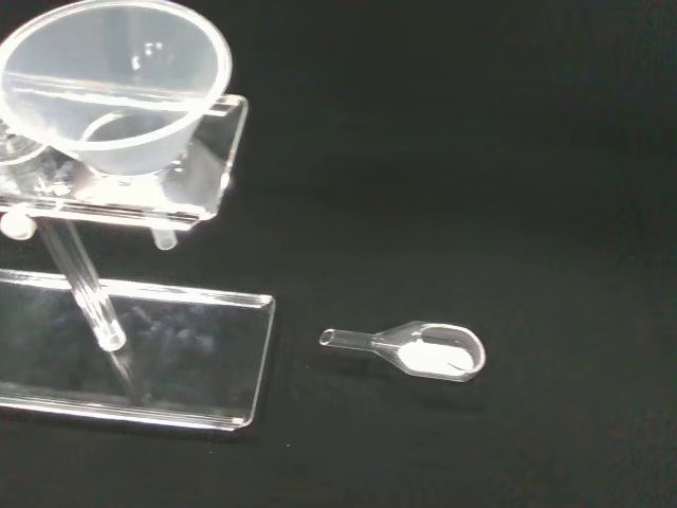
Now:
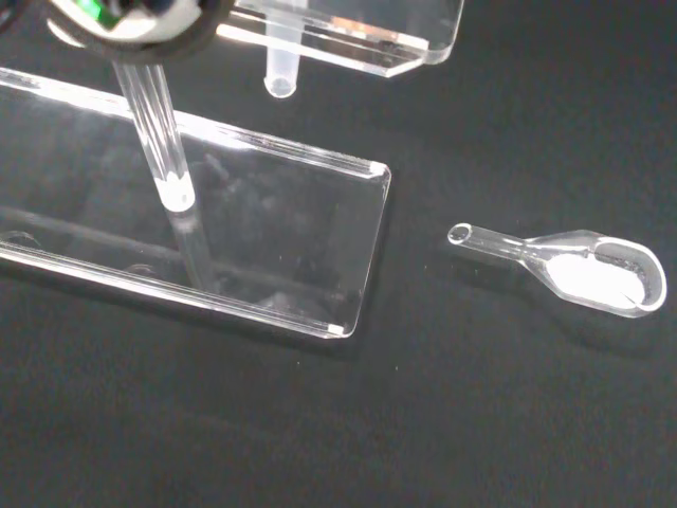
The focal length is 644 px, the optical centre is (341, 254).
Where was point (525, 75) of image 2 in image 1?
[374, 218]
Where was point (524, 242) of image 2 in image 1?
[375, 336]
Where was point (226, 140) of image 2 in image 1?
[148, 294]
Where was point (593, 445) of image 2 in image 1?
[444, 482]
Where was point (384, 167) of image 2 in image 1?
[270, 298]
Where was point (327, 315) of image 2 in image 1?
[231, 412]
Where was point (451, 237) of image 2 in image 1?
[321, 340]
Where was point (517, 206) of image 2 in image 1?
[374, 312]
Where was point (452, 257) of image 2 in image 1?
[329, 356]
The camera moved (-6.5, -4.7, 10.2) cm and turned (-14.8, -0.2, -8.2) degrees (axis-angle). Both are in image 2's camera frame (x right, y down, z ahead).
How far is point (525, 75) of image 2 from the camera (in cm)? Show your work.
In image 1: (374, 218)
Lens distortion: small
Corrected for the turn = (374, 218) rotated by (14.8, 0.2, 8.2) degrees = (395, 51)
Shift in x = 395 - 525 = -130 px
Pixels from centre = 395 - 341 = 54 px
Depth = (focal length * move right - pixels from centre * move ahead) / shift = (644 * (-6.5) - 54 * 10.2) / (-130) = (-4186 - 550.8) / (-130) = -4736.8 / (-130) = 36.4 cm
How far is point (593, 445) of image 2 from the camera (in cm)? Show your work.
In image 1: (444, 482)
Lens distortion: small
Corrected for the turn = (444, 482) rotated by (14.8, 0.2, 8.2) degrees = (420, 319)
Shift in x = 420 - 593 = -173 px
Pixels from centre = 420 - 341 = 79 px
Depth = (focal length * move right - pixels from centre * move ahead) / shift = (644 * (-6.5) - 79 * 10.2) / (-173) = (-4186 - 805.8) / (-173) = -4991.8 / (-173) = 28.9 cm
